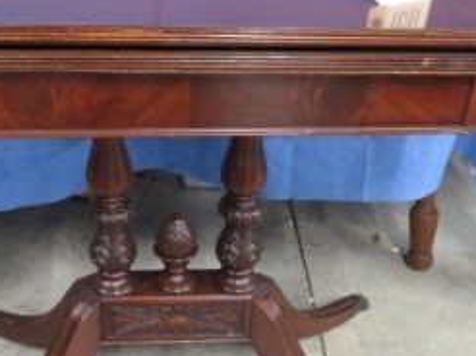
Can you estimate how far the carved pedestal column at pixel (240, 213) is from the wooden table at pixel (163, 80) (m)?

0.448

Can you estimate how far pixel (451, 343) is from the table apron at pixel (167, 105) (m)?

0.914

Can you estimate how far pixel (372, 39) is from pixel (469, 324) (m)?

0.931

